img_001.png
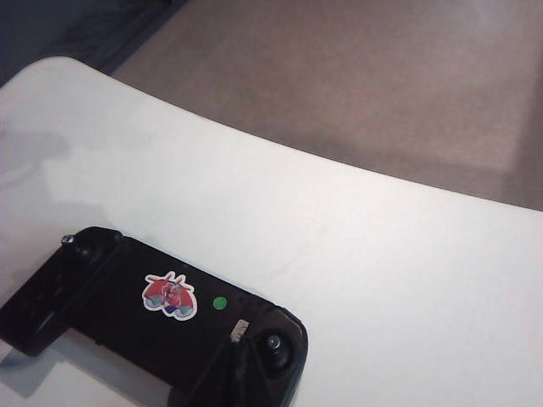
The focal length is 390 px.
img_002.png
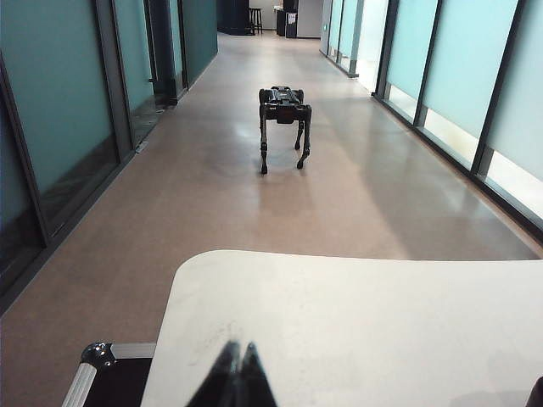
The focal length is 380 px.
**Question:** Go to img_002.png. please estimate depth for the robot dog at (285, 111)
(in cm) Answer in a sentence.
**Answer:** I'd estimate 239.9 centimeters.

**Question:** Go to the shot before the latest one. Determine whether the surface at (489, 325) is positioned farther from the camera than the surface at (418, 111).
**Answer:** no

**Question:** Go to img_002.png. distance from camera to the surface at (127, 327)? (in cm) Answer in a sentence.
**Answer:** That's 131.8 centimeters.

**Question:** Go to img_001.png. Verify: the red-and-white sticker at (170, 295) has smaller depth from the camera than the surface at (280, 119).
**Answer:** yes

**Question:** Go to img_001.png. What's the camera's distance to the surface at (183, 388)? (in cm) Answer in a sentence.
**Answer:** It's 25.5 centimeters away.

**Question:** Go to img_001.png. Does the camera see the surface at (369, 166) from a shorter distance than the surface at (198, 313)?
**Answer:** no

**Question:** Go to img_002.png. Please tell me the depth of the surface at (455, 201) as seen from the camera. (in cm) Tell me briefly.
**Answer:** 227.3 centimeters.

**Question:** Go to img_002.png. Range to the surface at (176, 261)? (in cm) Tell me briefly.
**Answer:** Roughly 165.7 centimeters.

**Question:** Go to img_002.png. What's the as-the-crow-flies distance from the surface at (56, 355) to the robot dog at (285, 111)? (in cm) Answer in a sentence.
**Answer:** It comes to 175.1 centimeters.

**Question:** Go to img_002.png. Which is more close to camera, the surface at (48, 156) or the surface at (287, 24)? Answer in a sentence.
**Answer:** The surface at (48, 156) is in front.

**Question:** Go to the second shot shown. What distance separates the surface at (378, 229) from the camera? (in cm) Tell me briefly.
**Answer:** Close to 195.3 centimeters.

